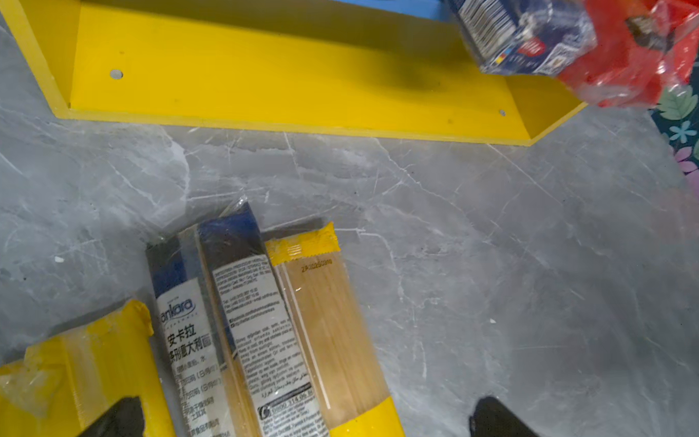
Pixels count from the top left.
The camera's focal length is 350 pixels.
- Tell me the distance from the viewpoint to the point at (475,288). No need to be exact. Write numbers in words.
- fourteen inches
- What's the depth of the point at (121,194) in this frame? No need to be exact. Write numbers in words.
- ten inches
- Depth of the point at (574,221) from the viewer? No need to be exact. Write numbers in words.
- seventeen inches
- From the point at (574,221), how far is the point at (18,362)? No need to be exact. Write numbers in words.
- twenty-one inches
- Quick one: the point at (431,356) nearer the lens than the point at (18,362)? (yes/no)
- no
